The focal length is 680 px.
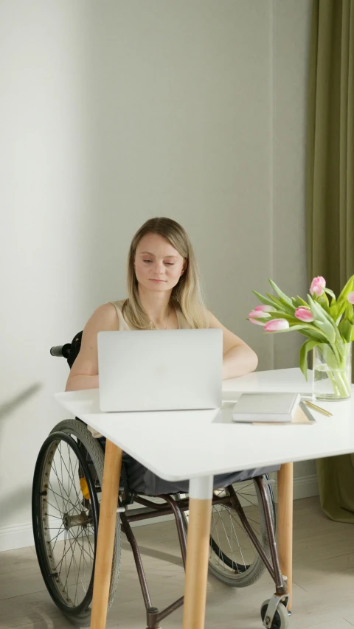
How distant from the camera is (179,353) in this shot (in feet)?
5.17

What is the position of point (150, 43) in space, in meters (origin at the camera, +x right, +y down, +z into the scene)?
(-0.11, -1.07, 2.67)

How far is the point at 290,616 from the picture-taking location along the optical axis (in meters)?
2.04

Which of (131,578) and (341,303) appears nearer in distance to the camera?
(341,303)

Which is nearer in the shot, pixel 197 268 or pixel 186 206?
pixel 197 268

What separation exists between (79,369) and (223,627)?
2.88 feet

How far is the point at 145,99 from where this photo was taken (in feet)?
8.83

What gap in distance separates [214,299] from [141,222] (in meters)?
0.47

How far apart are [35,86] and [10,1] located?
300 millimetres

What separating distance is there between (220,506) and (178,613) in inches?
28.3

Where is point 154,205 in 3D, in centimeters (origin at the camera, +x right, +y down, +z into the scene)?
(-9, -44, 275)

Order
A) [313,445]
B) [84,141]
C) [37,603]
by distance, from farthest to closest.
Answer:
1. [84,141]
2. [37,603]
3. [313,445]

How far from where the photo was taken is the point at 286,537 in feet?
6.33

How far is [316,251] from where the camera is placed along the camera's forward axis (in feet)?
9.32

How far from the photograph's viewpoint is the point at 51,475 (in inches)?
107

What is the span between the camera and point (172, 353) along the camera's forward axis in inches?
62.1

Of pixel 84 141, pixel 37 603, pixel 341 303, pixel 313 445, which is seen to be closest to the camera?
pixel 313 445

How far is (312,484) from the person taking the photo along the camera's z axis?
3088 millimetres

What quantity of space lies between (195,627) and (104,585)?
411mm

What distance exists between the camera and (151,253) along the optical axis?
2082mm

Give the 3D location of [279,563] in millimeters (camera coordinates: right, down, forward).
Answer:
(296, 716, 1955)

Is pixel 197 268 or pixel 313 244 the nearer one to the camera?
pixel 197 268

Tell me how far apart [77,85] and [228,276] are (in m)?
0.99
